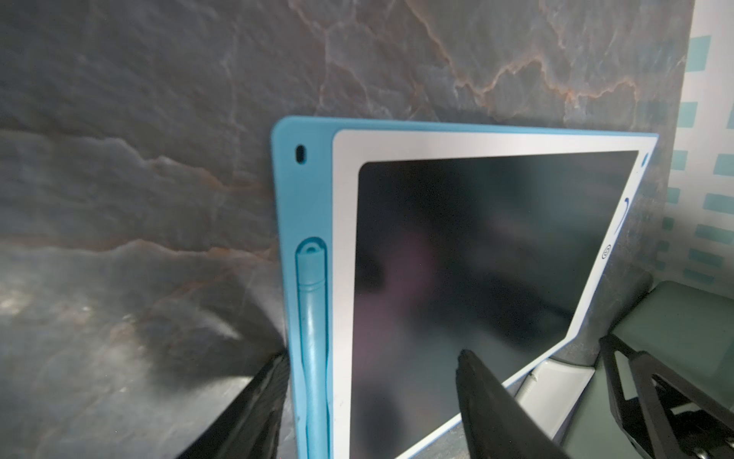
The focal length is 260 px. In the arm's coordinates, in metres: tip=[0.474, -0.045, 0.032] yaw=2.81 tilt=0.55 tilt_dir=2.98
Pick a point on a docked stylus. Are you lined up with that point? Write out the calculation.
Docked stylus: pixel (311, 318)
Spot straight below the gripper: (354, 348)
Offset right in the picture ~ -0.016 m
Offset up in the picture ~ 0.022 m
Picture right, in the arm's axes = (cos(yaw), sin(yaw)) = (cos(2.81), sin(2.81)) = (-0.946, 0.326)
Picture up, in the arm's axes = (-sin(yaw), cos(yaw)) = (-0.326, -0.946)
Move = offset right * picture right + offset up * picture up = -0.016 * (-0.946, 0.326) + 0.022 * (-0.326, -0.946) = (0.008, -0.026) m
Goal = tip + move = (0.474, -0.045) + (0.008, -0.026) = (0.482, -0.071) m
Distance to move = sqrt(0.008**2 + (-0.026)**2) = 0.027 m
Lined up (within 0.02 m)? 0.027 >= 0.02, so no
